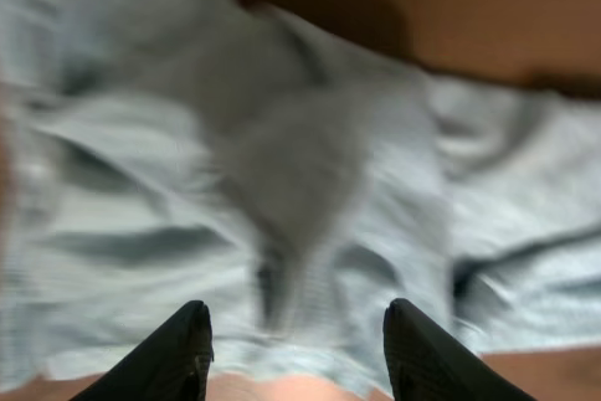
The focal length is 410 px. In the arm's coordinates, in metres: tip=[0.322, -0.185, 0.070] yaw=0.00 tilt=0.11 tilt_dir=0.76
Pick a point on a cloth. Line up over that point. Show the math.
Cloth: pixel (391, 173)
Going straight down, the gripper lands at: (283, 210)
Error right in the image ≈ 0.039 m
Error up in the image ≈ 0.015 m
Image right, in the arm's axes = (cos(yaw), sin(yaw)) = (cos(0.00), sin(0.00)) = (1.000, 0.000)
Image up, in the arm's axes = (-sin(yaw), cos(yaw)) = (0.000, 1.000)
Move = error right × image right + error up × image up = 0.039 × (1.000, 0.000) + 0.015 × (0.000, 1.000) = (0.039, 0.015) m
Target = tip + move = (0.322, -0.185) + (0.039, 0.015) = (0.361, -0.170) m
Length of the move = √(0.039² + 0.015²) = 0.042 m
Lined up before the move (within 0.02 m)? 0.042 ≥ 0.02, so no
